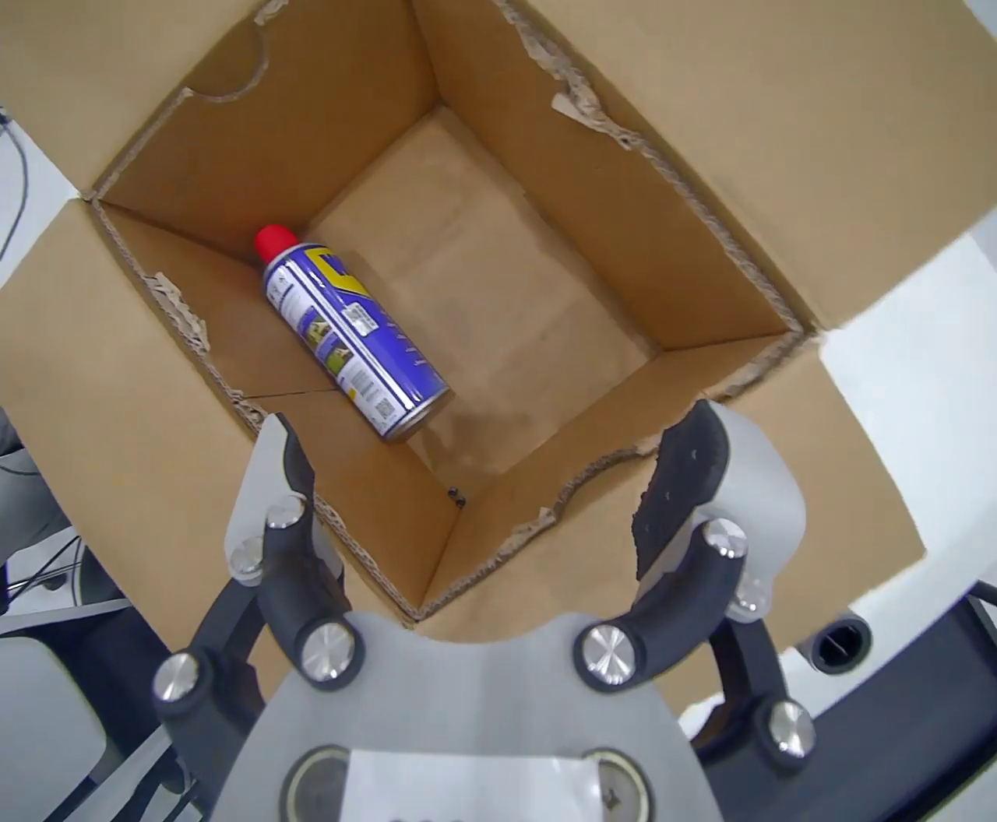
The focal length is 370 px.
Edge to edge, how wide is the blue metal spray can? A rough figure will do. Around 6 centimeters, I'd say.
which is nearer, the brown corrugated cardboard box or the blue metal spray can The brown corrugated cardboard box, by the look of it.
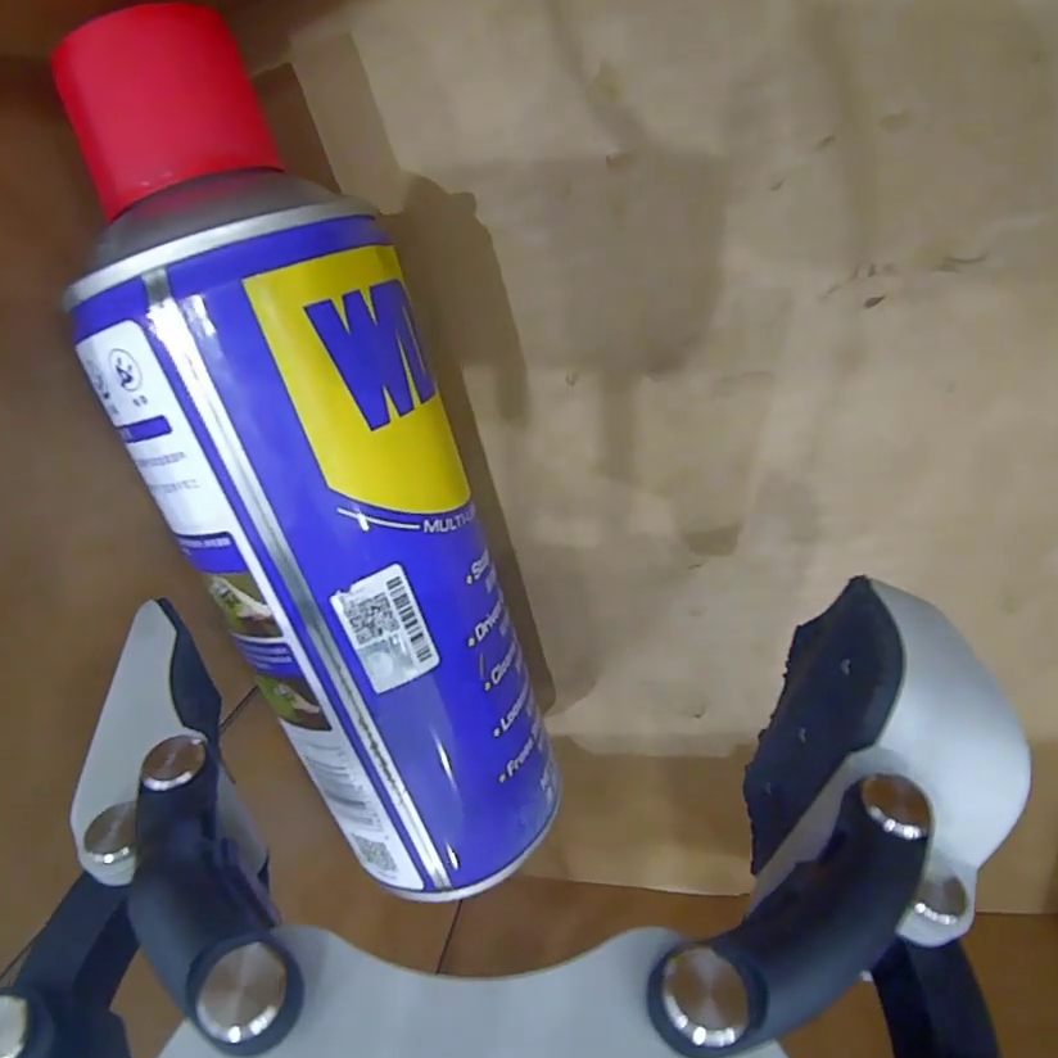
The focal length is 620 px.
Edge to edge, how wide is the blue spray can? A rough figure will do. Around 6 centimeters, I'd say.
